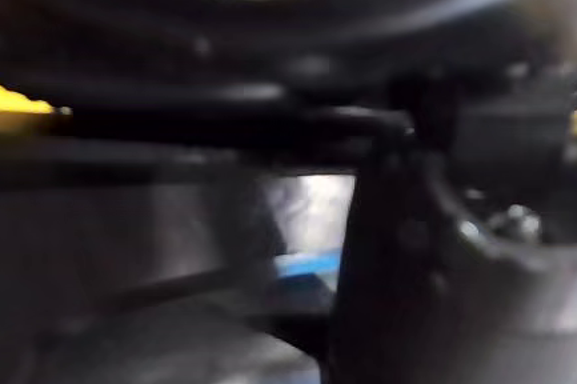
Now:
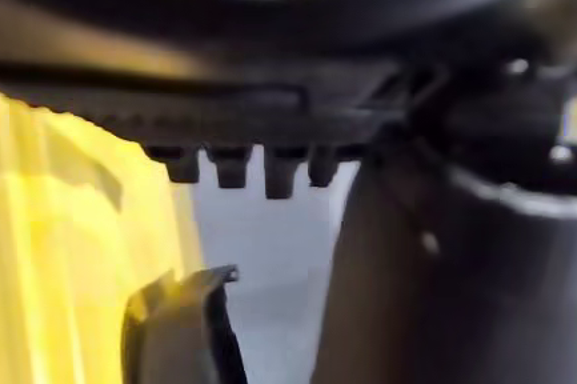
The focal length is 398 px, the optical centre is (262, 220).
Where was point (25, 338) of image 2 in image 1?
out of view
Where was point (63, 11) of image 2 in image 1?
moved
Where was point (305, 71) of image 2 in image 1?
on the gripper
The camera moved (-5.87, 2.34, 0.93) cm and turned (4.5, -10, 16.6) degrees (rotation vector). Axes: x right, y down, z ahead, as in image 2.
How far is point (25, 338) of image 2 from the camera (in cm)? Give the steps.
In image 1: out of view, so can't triangulate
Estimated depth: about 7.6 cm
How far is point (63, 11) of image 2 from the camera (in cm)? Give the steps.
In image 1: it moved, so can't triangulate
Estimated depth: about 4.7 cm
